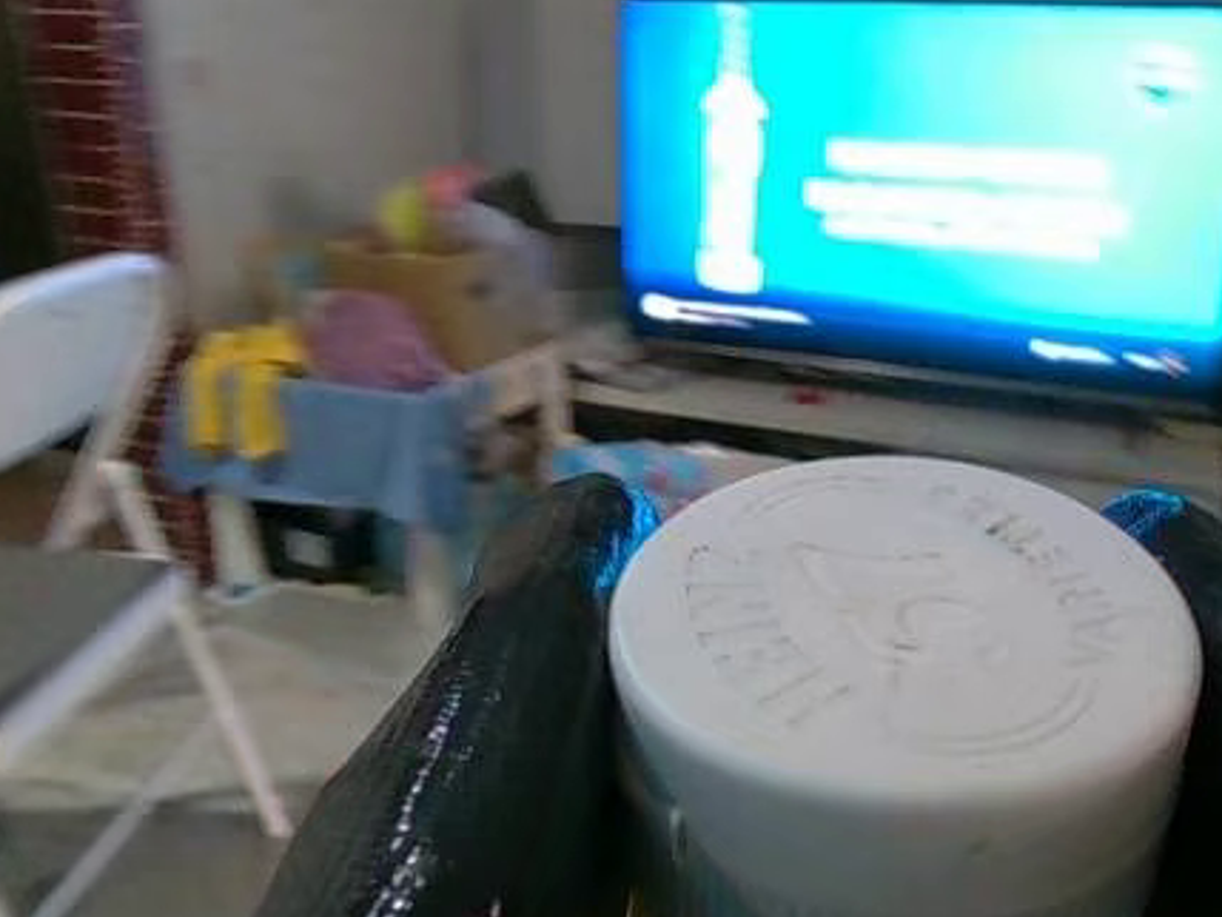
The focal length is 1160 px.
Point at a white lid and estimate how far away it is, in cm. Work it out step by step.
Location: (910, 679)
Endpoints: (630, 744), (1183, 744)
Size in pixels = 1183 - 630 = 553 px
True size ~ 3.1 cm
Depth = focal length * true size / size in pixels = 1160 * 3.1 / 553 = 6.5 cm
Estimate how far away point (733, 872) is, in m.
0.065
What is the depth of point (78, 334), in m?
0.907
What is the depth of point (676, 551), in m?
0.078
